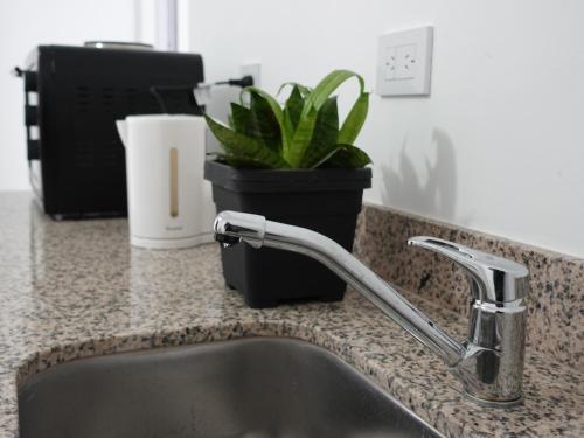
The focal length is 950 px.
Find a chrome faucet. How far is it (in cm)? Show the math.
Location: (487, 305)
Edges: (223, 211), (522, 349)
Size in the image = sqrt((522 - 223)**2 + (349 - 211)**2) = 329 px
Actual size ~ 24.3 cm
Depth = focal length * actual size / size in the image = 950 * 24.3 / 329 = 70.2 cm
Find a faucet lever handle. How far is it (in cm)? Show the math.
Location: (481, 270)
Edges: (411, 237), (526, 293)
Size in the image = sqrt((526 - 411)**2 + (293 - 237)**2) = 128 px
Actual size ~ 9.3 cm
Depth = focal length * actual size / size in the image = 950 * 9.3 / 128 = 69.0 cm
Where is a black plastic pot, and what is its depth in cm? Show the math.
Location: (292, 208)
Edges: (249, 305), (317, 169)
Size in the image = sqrt((317 - 249)**2 + (305 - 169)**2) = 152 px
Actual size ~ 14.0 cm
Depth = focal length * actual size / size in the image = 950 * 14.0 / 152 = 87.5 cm
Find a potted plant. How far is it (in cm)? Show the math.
Location: (291, 182)
Edges: (275, 304), (303, 87)
Size in the image = sqrt((303 - 275)**2 + (304 - 87)**2) = 219 px
Actual size ~ 20.3 cm
Depth = focal length * actual size / size in the image = 950 * 20.3 / 219 = 88.1 cm
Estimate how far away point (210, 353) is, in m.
0.850
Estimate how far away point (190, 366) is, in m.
0.846
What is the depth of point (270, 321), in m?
0.861
